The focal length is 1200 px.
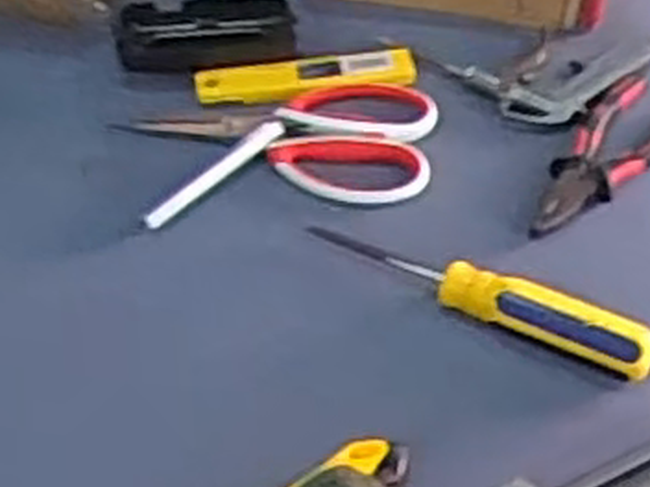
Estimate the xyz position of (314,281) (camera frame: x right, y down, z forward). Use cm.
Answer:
(-0.5, 2.0, 65.0)

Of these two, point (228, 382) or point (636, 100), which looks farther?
point (636, 100)

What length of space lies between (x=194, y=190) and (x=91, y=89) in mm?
122

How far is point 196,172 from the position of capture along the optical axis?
0.703m

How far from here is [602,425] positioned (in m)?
0.585

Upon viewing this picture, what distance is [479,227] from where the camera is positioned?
0.663m

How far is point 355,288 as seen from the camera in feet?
2.113

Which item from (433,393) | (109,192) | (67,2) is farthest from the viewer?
(67,2)

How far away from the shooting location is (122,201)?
2.268 ft

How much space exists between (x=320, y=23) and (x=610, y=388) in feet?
1.098

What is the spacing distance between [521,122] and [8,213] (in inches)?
12.08

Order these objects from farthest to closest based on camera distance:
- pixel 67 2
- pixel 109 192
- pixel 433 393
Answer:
pixel 67 2 > pixel 109 192 > pixel 433 393

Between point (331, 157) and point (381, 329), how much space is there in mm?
129

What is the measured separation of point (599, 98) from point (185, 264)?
0.912 ft

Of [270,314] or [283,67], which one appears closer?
[270,314]

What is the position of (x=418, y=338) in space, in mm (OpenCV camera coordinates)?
(49, 50, 624)

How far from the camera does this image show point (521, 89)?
0.751 m

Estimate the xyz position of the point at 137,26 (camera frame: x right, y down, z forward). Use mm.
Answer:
(-119, -138, 776)

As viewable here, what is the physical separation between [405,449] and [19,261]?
0.239m

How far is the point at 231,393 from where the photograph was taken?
2.037 ft

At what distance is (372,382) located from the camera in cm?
61.2

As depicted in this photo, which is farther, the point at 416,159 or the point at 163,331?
the point at 416,159

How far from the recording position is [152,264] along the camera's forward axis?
657mm
